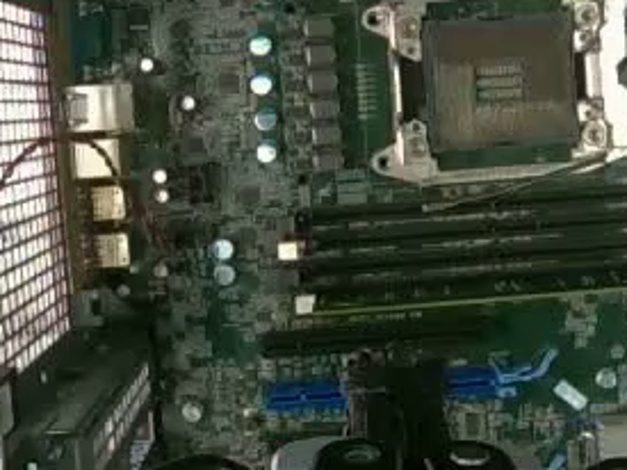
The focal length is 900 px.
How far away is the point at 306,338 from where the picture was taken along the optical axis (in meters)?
0.359

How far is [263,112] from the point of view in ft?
1.129

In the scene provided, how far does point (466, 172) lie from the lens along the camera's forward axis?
0.350 m

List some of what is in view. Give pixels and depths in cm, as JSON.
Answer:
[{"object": "motherboard", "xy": [532, 249], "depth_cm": 35.4}]

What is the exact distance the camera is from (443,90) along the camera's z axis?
0.345 m

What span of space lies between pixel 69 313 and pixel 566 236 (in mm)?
189

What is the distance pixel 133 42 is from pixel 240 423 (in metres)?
0.156

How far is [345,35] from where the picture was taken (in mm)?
344

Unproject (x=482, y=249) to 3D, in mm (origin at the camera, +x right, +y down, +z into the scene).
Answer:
(66, 5, 354)

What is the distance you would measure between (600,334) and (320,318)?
0.112 m

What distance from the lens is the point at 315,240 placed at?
351 mm

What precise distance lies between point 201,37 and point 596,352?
0.200m

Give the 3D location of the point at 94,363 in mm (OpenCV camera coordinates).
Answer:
(-74, 43, 313)

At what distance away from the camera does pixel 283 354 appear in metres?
0.360

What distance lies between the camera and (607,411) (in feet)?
1.201
